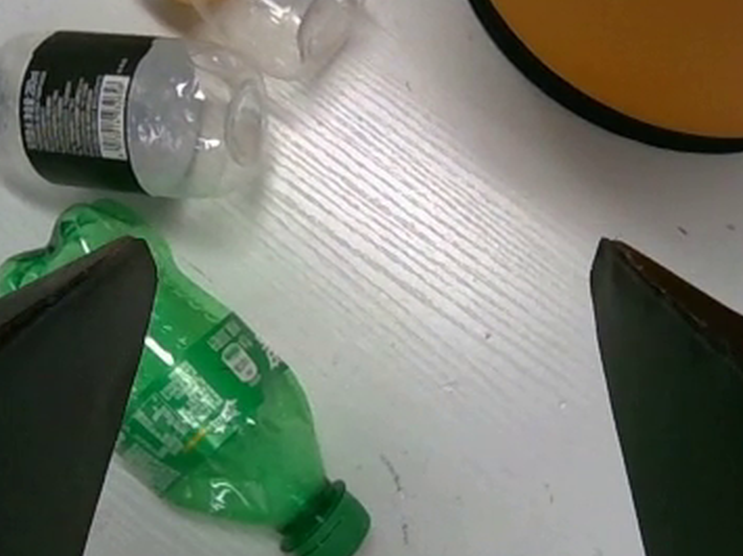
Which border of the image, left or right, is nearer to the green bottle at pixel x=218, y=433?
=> left
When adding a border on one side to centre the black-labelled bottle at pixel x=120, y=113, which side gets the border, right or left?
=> left
